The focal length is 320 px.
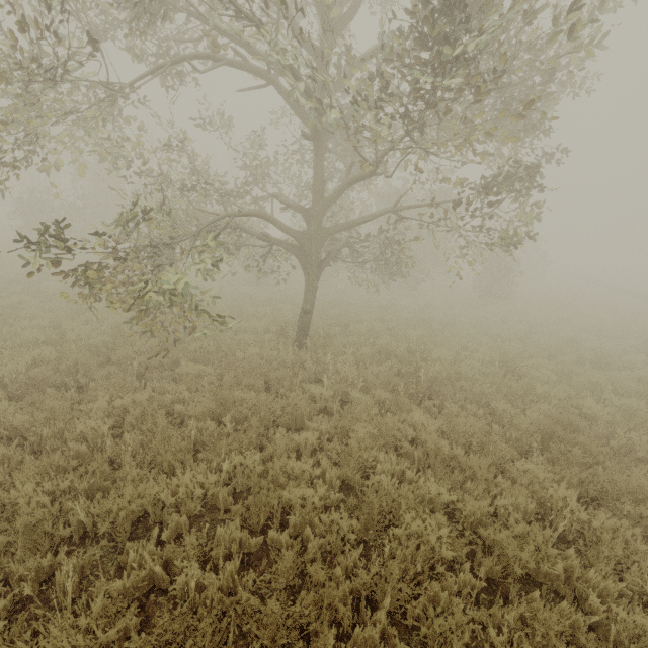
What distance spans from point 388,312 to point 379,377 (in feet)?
20.8

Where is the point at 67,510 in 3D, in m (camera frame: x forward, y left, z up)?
(3.91, 3.10, -2.25)

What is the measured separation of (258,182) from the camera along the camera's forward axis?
11.5 meters

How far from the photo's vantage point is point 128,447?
4820 millimetres

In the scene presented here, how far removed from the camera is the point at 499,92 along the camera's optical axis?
7.27 metres

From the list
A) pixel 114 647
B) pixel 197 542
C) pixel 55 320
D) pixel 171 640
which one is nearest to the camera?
pixel 114 647

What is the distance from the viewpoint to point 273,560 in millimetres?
3639

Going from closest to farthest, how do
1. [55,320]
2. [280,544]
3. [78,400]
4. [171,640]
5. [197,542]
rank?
[171,640], [197,542], [280,544], [78,400], [55,320]

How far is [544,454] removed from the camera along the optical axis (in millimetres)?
5875

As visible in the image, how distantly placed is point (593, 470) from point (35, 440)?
878 centimetres

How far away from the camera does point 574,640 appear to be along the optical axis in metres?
3.26

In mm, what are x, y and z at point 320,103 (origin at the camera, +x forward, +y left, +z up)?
(5109, 56, 3473)

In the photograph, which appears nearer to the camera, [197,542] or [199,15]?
[197,542]

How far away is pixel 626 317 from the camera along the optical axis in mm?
18859

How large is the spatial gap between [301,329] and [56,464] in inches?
232

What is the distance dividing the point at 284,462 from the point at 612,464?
5.90m

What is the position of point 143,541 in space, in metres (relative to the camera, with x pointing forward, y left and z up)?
(3.70, 2.06, -2.48)

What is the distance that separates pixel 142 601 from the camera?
3.24m

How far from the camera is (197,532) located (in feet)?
13.2

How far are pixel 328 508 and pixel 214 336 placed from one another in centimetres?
588

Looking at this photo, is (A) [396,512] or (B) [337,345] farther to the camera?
(B) [337,345]

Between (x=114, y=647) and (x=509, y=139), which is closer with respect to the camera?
(x=114, y=647)

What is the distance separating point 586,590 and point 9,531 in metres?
6.23
